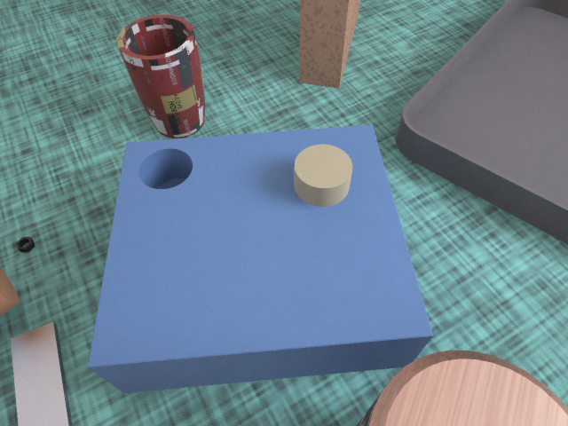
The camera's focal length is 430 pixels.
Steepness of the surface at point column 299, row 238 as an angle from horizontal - 0°
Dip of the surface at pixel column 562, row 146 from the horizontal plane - 0°
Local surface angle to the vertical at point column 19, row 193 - 90°
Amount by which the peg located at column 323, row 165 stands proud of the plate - 1.8cm
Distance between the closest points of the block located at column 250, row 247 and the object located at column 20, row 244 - 7.5cm
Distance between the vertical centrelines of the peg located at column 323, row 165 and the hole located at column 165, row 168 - 9.9cm
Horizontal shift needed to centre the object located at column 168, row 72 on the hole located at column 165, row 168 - 10.2cm
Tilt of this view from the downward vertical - 35°
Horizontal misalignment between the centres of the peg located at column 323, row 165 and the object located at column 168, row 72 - 16.2cm
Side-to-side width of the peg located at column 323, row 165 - 3.3cm
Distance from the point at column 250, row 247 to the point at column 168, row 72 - 14.8cm
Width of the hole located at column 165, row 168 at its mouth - 3.4cm
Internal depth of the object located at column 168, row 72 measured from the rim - 7.6cm
